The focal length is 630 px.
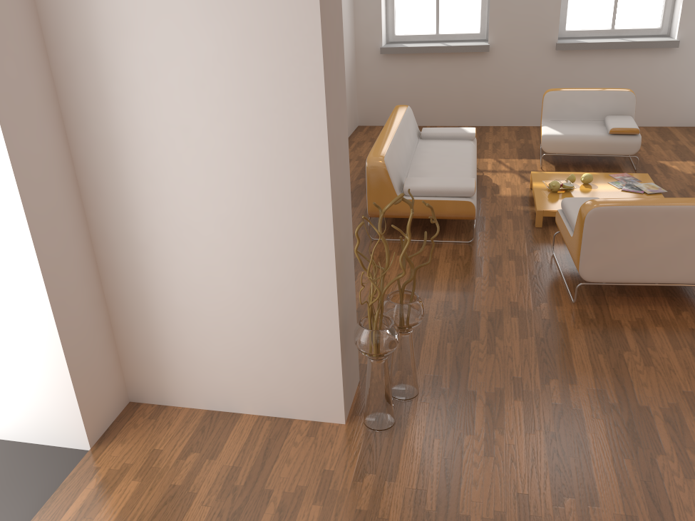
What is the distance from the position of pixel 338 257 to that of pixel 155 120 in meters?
0.92

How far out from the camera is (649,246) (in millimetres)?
3633

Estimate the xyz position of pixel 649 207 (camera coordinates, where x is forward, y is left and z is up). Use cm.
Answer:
(354, -169, 30)

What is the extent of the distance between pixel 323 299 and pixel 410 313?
43 cm

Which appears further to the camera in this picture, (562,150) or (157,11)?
(562,150)

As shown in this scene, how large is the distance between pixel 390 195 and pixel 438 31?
4.20 m

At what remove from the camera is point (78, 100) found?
2551mm

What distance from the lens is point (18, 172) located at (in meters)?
2.37

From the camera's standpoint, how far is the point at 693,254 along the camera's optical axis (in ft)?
11.9

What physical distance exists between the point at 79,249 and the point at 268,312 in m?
0.86

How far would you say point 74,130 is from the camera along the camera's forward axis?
2611 mm

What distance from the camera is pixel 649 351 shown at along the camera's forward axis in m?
3.39

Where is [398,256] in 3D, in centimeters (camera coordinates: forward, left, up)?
(463, -37, 3)

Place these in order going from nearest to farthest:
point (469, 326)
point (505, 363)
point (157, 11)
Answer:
point (157, 11)
point (505, 363)
point (469, 326)

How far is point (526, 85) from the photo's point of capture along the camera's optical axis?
779cm

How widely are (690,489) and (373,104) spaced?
21.5ft

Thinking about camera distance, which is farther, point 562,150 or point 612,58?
point 612,58

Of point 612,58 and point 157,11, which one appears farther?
point 612,58

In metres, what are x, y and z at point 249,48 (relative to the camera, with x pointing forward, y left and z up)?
(2.31, 0.36, 0.78)

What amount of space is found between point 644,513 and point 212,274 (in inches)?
78.0

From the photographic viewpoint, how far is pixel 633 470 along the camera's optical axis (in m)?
2.63

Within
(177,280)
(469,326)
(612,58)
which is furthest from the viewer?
(612,58)

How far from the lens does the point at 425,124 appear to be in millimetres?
8258
